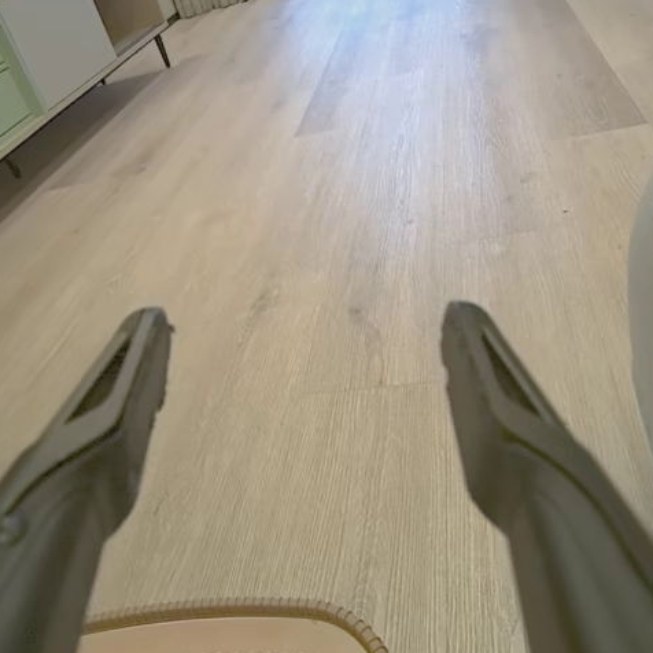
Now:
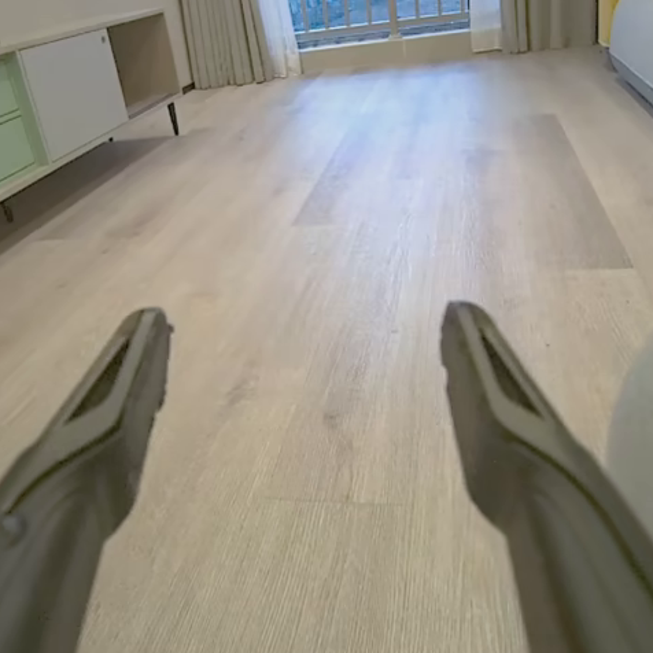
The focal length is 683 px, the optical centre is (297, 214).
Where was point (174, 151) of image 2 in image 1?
[168, 83]
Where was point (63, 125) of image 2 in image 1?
[51, 72]
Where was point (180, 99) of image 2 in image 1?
[166, 30]
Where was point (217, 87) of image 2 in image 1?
[202, 12]
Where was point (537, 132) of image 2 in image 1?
[535, 4]
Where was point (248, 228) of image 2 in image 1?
[254, 145]
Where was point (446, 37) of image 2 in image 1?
out of view
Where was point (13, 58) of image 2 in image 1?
out of view
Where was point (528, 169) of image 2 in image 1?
[530, 42]
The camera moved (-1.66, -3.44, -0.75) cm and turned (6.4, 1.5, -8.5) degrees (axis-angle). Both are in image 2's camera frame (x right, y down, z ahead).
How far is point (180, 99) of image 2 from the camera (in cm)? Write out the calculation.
Same point in image 1: (166, 30)
Lens distortion: small
Without the rotation = (166, 30) rotated by (-6.4, -1.5, 8.5) degrees = (173, 91)
Shift in y = 91 - 99 = -8 px, too small to triangulate
Depth by eye ≈ 359.3 cm
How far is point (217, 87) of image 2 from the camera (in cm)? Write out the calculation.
Same point in image 1: (202, 12)
Lens distortion: small
Without the rotation = (202, 12) rotated by (-6.4, -1.5, 8.5) degrees = (211, 79)
Shift in y = 79 - 87 = -8 px, too small to triangulate
Depth by eye ≈ 386.9 cm
